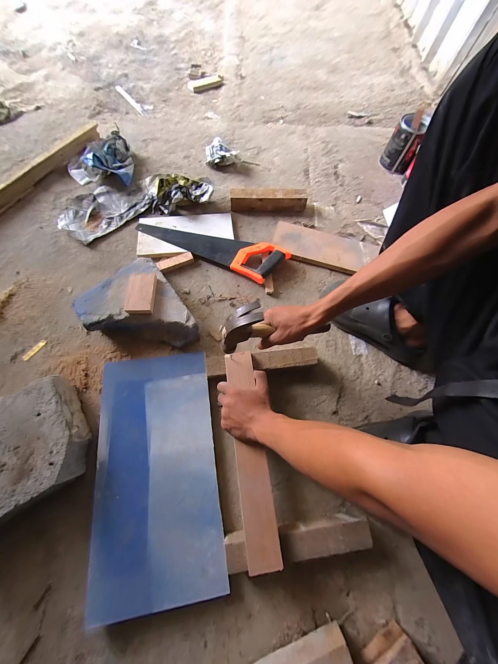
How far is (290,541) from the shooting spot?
39.7cm

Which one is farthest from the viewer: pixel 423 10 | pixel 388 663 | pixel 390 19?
pixel 390 19

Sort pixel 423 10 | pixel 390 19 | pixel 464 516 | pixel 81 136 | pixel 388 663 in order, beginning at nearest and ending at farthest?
1. pixel 464 516
2. pixel 388 663
3. pixel 81 136
4. pixel 423 10
5. pixel 390 19

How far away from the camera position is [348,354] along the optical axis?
580 mm

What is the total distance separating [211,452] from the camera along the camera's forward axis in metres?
0.463

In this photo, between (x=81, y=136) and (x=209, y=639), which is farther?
(x=81, y=136)

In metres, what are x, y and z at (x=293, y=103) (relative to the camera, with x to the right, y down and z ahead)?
(0.199, -1.024, 1.049)

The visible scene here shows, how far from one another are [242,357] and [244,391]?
82mm

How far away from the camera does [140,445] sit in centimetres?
45.6

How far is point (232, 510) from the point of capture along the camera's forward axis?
443mm

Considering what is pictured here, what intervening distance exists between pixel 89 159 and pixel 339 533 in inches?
42.76

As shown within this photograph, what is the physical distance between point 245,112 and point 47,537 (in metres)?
1.455

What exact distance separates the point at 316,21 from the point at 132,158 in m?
1.678

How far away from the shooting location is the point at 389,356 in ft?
1.873

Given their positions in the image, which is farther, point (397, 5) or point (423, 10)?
point (397, 5)

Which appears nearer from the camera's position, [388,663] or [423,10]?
[388,663]

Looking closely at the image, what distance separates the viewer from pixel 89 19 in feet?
3.763

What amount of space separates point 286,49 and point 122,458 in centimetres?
195.4

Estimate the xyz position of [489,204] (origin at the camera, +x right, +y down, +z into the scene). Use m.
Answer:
(0.268, -0.142, 0.265)

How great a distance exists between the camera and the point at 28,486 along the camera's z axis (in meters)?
0.384

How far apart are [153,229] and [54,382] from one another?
45.9 cm

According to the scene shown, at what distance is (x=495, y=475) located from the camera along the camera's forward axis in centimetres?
15.0

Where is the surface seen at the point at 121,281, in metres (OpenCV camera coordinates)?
(-0.294, -0.115, 0.531)
